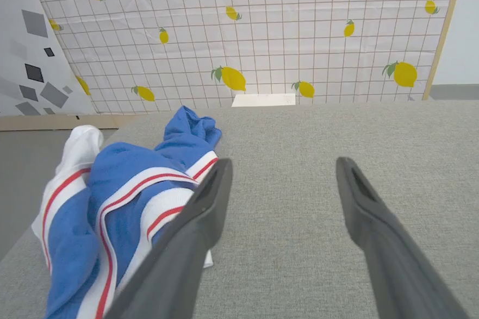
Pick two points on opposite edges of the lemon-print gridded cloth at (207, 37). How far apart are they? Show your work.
Real size ≈ 115.1 cm
Edges: (58, 37), (439, 37)
Size in the image = 439 - 58 = 381 px
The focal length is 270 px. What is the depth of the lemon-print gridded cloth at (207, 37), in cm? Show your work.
Distance from the camera = focal length × real size / size in the image = 270 × 115.1 / 381 = 81.6 cm
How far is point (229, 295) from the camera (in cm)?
20.5
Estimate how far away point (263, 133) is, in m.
0.36
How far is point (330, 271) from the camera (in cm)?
21.0
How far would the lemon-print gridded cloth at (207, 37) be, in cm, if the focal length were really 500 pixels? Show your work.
Distance from the camera = focal length × real size / size in the image = 500 × 115.1 / 381 = 151.0 cm
